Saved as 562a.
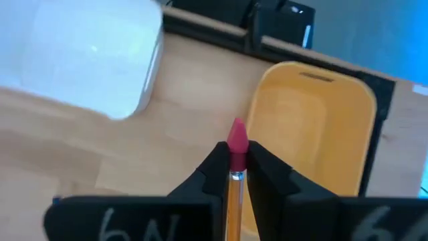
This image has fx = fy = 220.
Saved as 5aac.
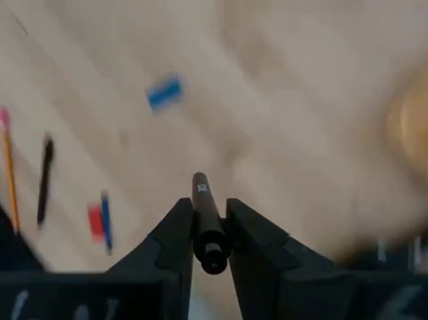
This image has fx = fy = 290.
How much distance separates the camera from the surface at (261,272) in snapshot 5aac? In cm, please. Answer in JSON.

{"value_cm": 7.6}

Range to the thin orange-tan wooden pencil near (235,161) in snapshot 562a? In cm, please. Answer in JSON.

{"value_cm": 10.1}

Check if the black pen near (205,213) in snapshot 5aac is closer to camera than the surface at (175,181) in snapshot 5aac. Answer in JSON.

{"value": true}

